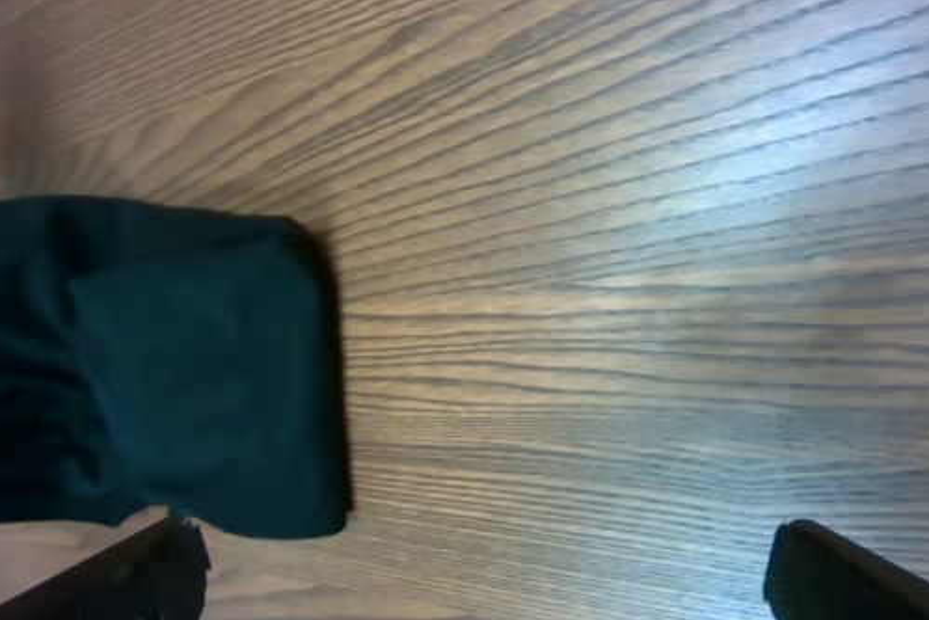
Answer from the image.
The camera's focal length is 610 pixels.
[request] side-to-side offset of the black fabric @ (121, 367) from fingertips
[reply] Maybe 20.5cm left.
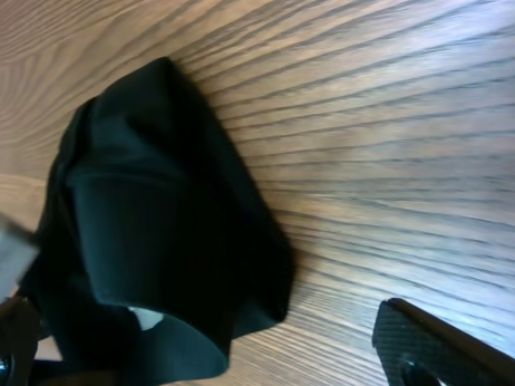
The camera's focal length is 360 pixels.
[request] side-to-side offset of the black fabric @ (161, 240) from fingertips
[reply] Maybe 2.4cm left.
